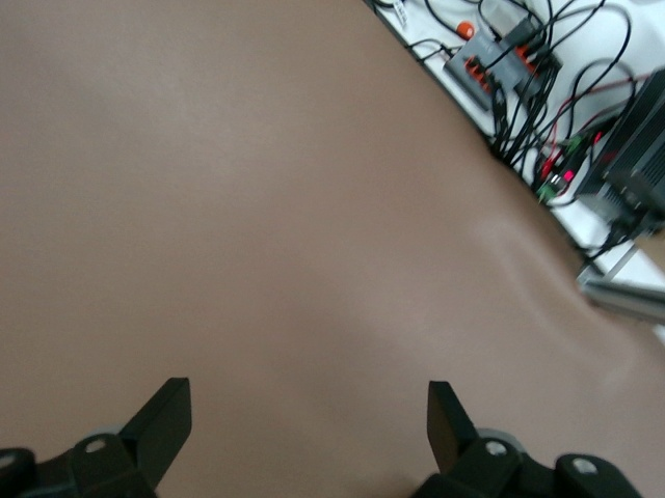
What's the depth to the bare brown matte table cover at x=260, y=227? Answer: 55.3 centimetres
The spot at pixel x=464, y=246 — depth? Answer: 62.3 centimetres
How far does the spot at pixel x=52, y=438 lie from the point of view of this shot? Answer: 50.8 centimetres
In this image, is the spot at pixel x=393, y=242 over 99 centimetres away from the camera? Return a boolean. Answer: false
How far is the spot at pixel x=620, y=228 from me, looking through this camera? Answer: 65.6 centimetres
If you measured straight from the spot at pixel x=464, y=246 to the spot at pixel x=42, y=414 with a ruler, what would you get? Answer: 62.0 centimetres
